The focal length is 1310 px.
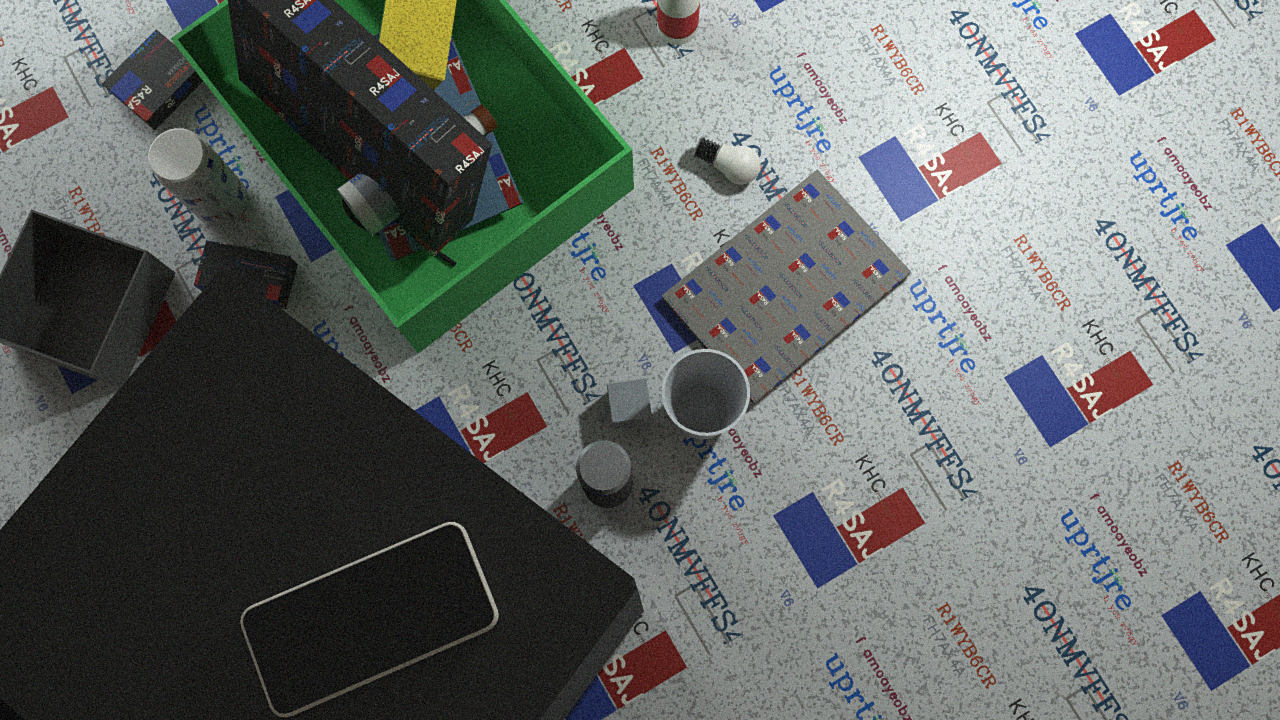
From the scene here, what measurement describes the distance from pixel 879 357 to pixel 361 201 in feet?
1.877

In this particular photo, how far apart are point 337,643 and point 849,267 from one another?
81.6cm

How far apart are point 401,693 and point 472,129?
626mm

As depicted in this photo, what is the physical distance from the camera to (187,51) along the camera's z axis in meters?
1.404

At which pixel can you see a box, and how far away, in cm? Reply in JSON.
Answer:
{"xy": [153, 80], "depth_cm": 146.5}

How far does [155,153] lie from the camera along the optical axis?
1.327m

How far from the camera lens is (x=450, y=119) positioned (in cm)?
123.8

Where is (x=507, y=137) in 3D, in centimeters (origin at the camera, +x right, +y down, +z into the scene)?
(-14.9, -25.0, 147.3)

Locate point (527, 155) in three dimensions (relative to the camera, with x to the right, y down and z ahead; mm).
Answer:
(-126, -229, 1468)

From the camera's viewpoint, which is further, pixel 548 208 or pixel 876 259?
pixel 876 259

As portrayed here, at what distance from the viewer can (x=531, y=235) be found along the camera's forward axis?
4.440 ft

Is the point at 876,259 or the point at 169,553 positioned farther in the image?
the point at 876,259

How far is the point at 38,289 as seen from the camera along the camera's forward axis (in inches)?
56.57

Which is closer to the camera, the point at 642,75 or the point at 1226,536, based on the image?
the point at 1226,536

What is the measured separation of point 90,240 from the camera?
1423 mm

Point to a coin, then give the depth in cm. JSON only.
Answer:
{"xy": [250, 238], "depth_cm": 145.2}

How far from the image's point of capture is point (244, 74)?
1385 mm

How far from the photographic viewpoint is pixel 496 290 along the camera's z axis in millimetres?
1428

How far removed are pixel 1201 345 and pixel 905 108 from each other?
0.412m
